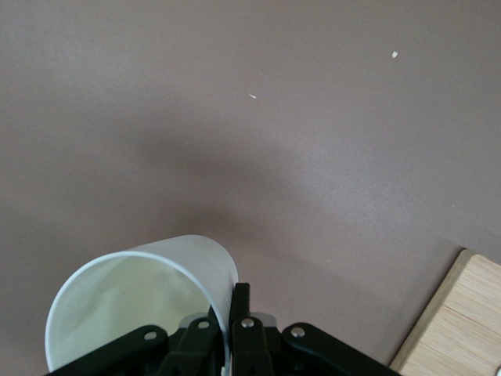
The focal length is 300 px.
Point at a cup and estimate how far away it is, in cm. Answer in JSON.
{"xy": [166, 281], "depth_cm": 20.6}
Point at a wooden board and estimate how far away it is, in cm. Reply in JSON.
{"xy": [455, 340], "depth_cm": 25.7}
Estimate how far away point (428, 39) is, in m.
0.26
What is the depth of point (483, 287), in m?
0.25
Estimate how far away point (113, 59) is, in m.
0.28
